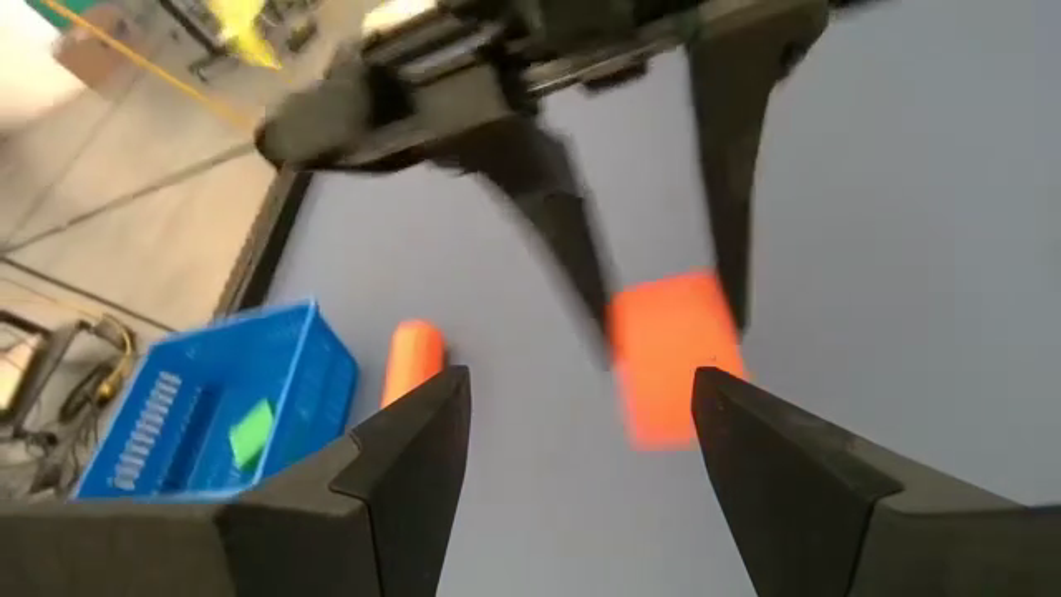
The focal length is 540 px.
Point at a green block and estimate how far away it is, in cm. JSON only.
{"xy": [249, 435], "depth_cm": 31.0}
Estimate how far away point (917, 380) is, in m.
0.206
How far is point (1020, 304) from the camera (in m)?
0.205
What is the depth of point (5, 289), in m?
3.279
